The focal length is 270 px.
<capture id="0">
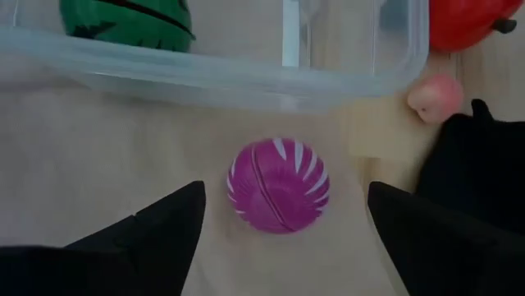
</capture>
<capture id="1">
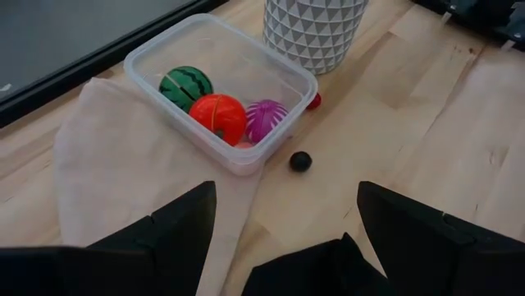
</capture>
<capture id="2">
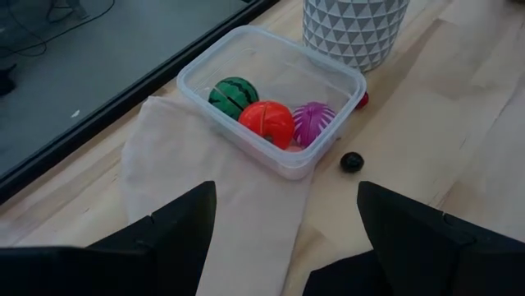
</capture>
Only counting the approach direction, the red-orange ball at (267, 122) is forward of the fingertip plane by 6.4 in.
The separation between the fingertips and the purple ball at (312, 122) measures 7.3 in.
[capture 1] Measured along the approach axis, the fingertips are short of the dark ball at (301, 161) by 7.2 in.
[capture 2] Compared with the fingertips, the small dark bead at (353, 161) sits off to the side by 3.4 in to the right.
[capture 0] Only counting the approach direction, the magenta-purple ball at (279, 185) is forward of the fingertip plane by 0.9 in.
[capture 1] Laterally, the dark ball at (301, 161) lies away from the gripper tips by 1.2 in to the right.
